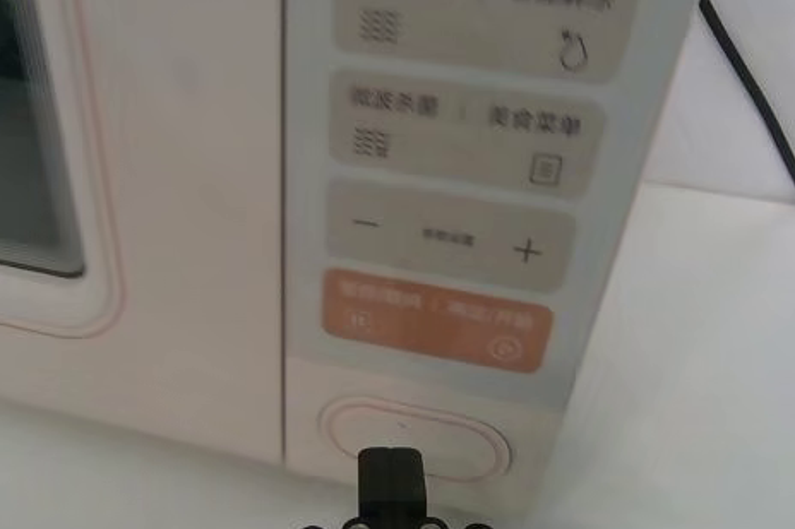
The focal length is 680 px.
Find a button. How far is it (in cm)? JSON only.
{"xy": [465, 451], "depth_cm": 19.8}
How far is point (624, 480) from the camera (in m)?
0.250
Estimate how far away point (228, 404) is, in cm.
21.2
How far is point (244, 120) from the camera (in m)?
0.159
